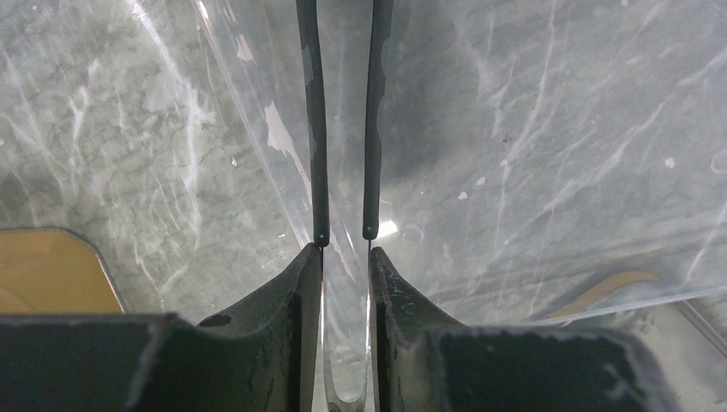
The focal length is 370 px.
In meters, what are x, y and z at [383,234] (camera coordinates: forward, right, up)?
(0.190, 0.011, -0.014)

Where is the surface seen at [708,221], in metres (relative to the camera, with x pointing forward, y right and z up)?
(0.178, 0.169, -0.007)

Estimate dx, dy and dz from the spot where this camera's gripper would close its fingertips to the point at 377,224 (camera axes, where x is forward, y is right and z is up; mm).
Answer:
(36, 14, 9)

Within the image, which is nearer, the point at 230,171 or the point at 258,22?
the point at 258,22

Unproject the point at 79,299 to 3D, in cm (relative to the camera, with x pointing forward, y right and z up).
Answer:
(19.0, -14.7, -4.7)

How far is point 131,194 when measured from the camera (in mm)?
187

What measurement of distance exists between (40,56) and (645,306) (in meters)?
0.321

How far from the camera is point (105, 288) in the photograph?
208 millimetres

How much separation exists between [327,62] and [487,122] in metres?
0.074

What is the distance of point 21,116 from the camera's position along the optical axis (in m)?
0.172

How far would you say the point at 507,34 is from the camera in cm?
14.7

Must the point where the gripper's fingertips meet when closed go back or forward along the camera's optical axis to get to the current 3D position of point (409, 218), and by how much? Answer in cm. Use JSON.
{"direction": "forward", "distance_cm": 3.6}

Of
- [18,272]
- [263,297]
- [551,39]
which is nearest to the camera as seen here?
[263,297]

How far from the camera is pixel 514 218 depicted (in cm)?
18.3

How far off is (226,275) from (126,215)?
0.197 feet

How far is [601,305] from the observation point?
202mm

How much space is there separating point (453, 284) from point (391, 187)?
6.7 centimetres

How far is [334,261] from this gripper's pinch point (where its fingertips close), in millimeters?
52

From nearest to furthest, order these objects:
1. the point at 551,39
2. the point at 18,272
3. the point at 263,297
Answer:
the point at 263,297 → the point at 551,39 → the point at 18,272

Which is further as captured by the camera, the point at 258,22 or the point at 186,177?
the point at 186,177

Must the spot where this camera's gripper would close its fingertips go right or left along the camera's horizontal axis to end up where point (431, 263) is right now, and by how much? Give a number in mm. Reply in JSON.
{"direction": "right", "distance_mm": 43}

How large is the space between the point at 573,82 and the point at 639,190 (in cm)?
6.4

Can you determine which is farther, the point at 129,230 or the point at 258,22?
the point at 129,230

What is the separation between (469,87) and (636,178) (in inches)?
3.61

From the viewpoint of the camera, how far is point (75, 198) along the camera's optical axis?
0.190 metres

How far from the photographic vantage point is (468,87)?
0.157 metres

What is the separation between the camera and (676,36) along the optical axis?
0.144 m
